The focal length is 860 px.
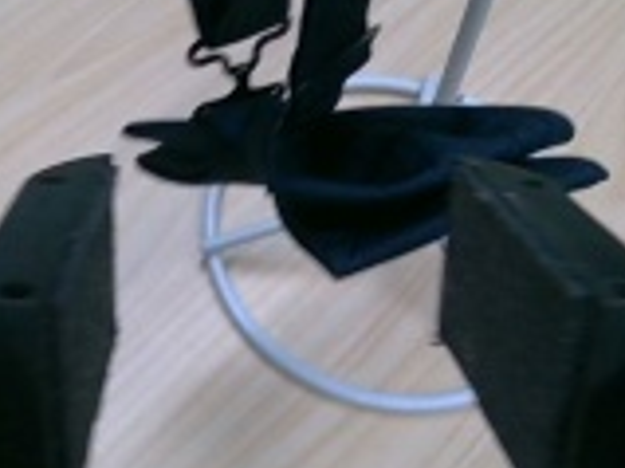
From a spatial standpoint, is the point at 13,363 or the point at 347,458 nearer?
the point at 13,363

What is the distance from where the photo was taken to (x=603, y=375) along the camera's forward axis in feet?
0.27

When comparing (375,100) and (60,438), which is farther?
(375,100)

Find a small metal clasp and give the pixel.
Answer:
(226, 64)

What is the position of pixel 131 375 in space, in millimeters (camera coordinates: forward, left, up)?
(276, 60, -46)

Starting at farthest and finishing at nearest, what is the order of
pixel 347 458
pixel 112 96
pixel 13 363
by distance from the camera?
pixel 112 96
pixel 347 458
pixel 13 363

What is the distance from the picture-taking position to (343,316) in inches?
11.63

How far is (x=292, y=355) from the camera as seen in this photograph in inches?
11.15

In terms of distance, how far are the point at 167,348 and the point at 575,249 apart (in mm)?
211

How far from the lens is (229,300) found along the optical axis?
290mm

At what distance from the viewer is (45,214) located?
91 mm

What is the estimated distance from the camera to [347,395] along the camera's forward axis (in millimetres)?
279

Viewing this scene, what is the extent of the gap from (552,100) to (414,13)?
2.69 inches

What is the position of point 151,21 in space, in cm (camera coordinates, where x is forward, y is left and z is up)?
(35.3, 6.8, 8.9)

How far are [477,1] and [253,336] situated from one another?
133mm

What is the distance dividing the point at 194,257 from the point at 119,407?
0.06m

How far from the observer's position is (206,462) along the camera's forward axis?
26.6cm

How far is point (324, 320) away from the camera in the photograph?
11.58 inches
